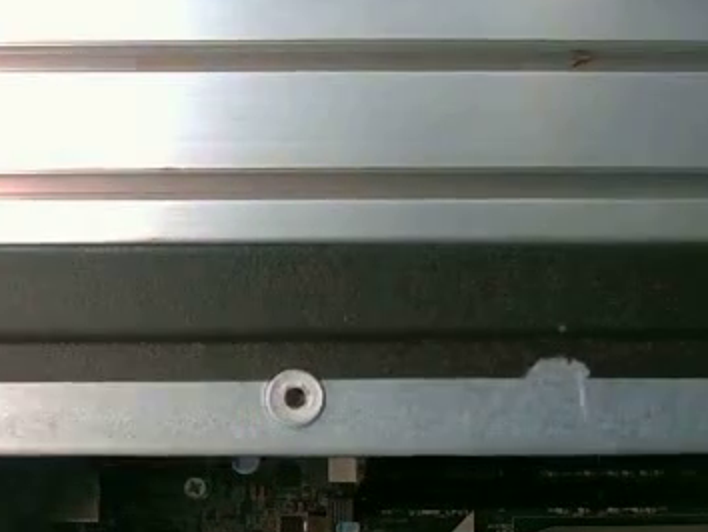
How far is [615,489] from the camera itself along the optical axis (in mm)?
210

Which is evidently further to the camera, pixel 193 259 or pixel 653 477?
pixel 653 477

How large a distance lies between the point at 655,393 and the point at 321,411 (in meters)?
0.029

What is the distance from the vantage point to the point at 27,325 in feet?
0.232

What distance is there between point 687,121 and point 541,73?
0.048m

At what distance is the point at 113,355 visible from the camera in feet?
0.233

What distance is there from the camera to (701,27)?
24.1cm

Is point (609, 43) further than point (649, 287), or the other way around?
point (609, 43)

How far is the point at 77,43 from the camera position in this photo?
9.99 inches

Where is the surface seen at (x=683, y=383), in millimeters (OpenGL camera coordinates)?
(29, -10, -67)

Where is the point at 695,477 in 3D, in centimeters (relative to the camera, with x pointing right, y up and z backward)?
(9.3, -5.8, -20.8)

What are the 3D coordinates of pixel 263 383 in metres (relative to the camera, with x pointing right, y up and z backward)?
(-0.008, -0.010, -0.070)

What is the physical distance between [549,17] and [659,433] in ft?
0.668

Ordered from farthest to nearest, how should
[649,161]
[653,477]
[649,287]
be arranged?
[649,161] → [653,477] → [649,287]

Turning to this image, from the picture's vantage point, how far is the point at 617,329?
0.067m

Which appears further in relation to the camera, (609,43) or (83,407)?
(609,43)

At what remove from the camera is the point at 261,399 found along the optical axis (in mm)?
70

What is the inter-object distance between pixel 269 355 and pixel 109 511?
0.512 ft

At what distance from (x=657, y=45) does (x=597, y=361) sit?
0.671ft

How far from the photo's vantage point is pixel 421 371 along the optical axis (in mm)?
69

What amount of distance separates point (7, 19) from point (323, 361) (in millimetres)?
229

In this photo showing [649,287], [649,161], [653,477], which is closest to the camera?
[649,287]

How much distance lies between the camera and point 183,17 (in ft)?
0.829
